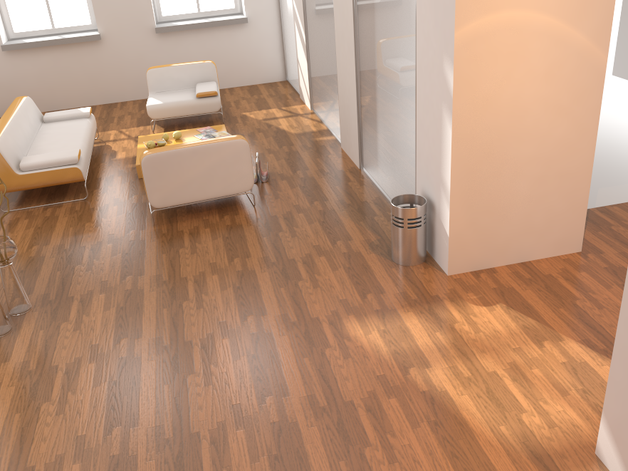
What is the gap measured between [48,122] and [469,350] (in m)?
5.73

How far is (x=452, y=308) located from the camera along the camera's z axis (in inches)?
157

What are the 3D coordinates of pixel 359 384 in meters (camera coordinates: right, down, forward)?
(0.25, 0.80, 3.41)

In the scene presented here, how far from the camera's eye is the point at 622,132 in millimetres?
9078

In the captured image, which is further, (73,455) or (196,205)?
(196,205)

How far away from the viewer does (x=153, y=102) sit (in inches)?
306

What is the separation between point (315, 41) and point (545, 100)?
3.93 m

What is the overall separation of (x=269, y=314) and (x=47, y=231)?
2.53m

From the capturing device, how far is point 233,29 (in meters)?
9.27

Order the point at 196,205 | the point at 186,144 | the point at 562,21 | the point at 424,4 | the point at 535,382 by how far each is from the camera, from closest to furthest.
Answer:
the point at 535,382 → the point at 562,21 → the point at 424,4 → the point at 186,144 → the point at 196,205

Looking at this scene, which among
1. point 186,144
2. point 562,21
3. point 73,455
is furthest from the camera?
point 186,144

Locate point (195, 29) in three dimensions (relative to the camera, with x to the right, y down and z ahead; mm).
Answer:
(-1727, -2996, 9149)

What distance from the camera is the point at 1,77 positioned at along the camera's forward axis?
29.0ft

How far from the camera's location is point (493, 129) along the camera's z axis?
393 cm

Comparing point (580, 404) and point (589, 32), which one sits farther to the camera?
point (589, 32)

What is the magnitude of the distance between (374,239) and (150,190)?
1889 mm

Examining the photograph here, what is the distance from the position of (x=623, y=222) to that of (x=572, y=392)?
2.10 metres

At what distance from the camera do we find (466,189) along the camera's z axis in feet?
13.4

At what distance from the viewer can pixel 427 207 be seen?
4.51 m

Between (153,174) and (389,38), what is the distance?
217 cm

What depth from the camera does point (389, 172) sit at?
5323mm

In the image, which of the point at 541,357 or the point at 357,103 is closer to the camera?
the point at 541,357

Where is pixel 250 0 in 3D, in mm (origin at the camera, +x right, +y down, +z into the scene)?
(-916, -3414, 9146)
